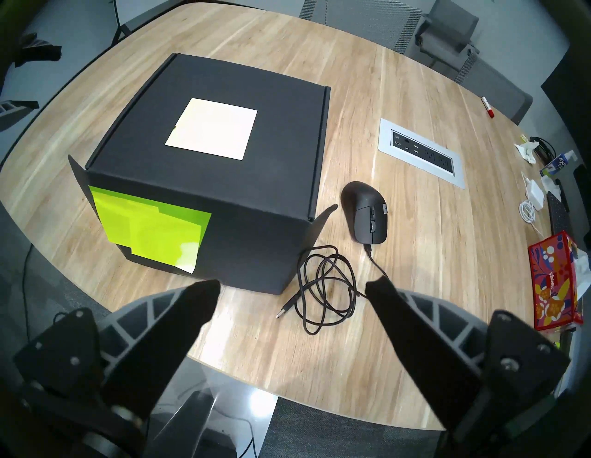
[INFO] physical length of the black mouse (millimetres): 116
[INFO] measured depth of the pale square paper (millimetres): 224
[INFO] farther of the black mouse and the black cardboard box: black mouse
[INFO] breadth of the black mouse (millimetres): 70
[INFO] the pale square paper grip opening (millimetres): 77
